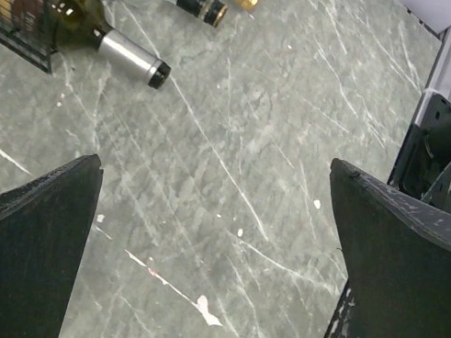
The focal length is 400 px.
Query: Suppose a half-photo thumbnail must include the dark bottle at [70, 21]. Which half, left or right, should it show?
Result: left
Query: Annotating this image, I draw a line starting at the gripper and ending at the dark bottle at [70, 21]. Does it head left or right?
Result: left
